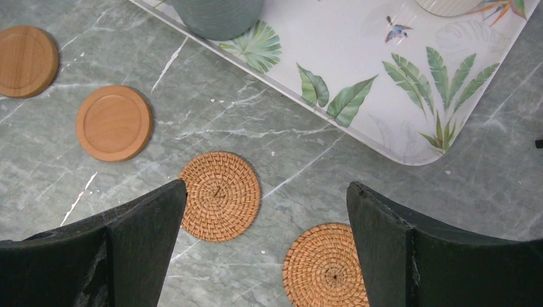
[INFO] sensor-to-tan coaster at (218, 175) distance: 30.8 centimetres
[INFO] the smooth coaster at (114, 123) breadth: 9.2 centimetres
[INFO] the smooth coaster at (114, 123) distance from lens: 31.9 centimetres
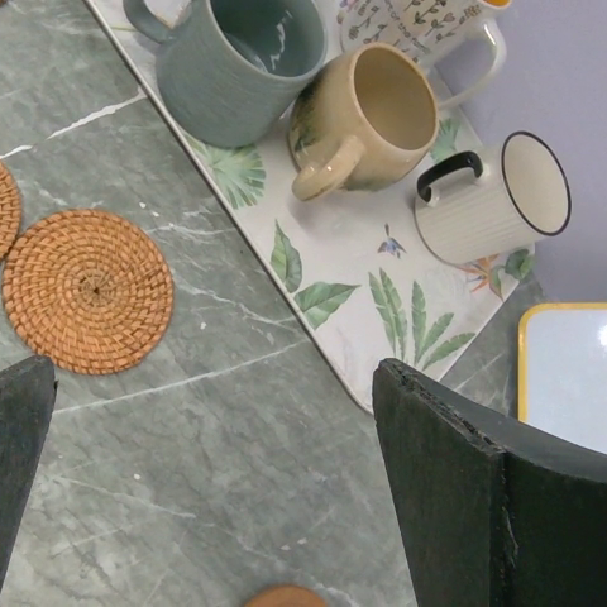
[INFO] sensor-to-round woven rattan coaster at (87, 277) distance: 34.5 centimetres
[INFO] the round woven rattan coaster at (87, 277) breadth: 10.5 centimetres
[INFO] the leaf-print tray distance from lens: 46.2 centimetres
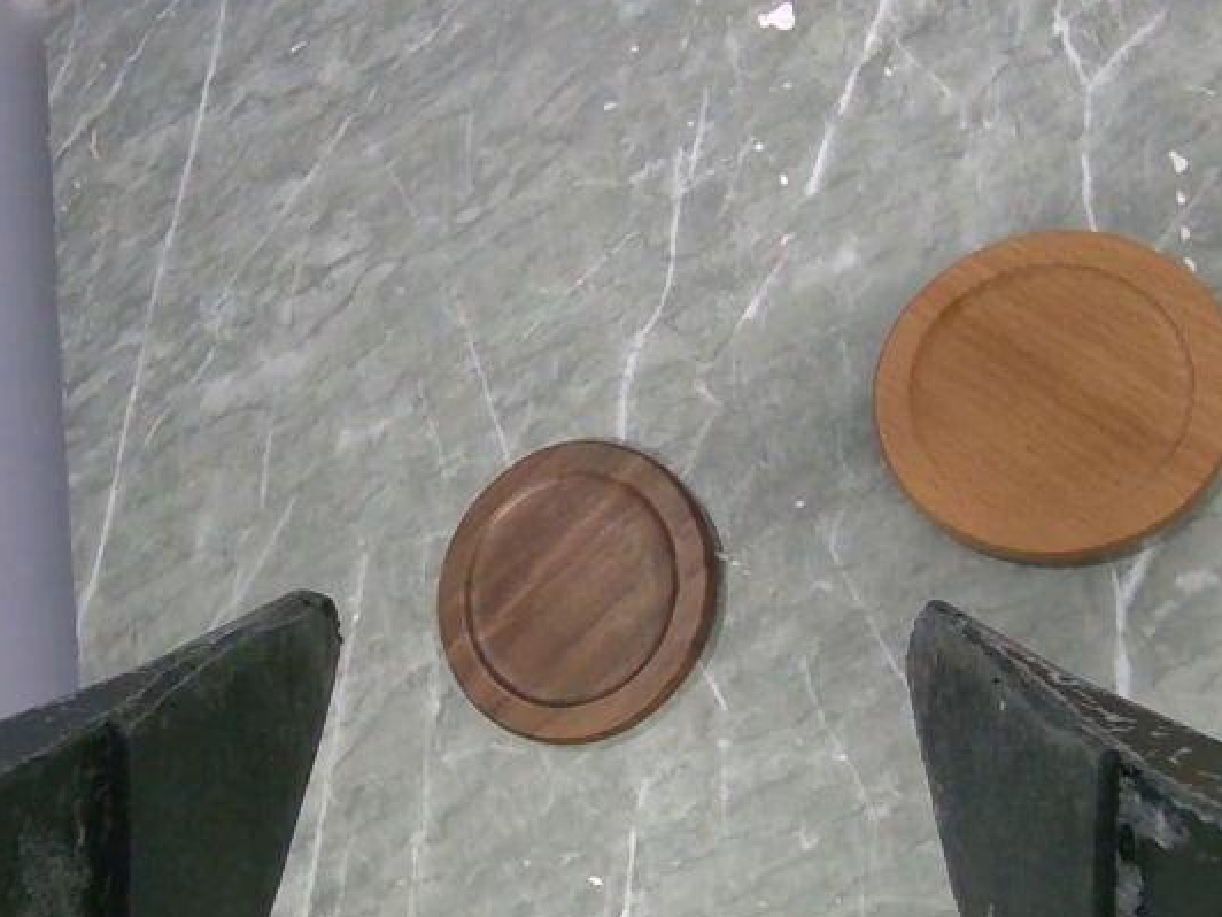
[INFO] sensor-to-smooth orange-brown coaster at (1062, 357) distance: 25.8 centimetres
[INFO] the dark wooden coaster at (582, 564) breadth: 8.9 centimetres
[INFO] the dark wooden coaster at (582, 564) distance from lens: 29.4 centimetres
